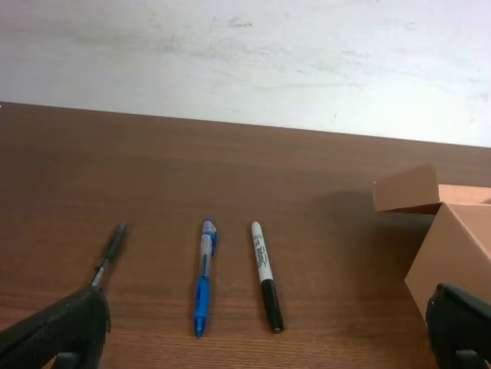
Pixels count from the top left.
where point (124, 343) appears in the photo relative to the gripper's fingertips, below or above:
below
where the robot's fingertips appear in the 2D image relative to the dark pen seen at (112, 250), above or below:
below
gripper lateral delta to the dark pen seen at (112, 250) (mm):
left by 158
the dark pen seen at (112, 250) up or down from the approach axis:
down
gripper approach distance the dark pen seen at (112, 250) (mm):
192
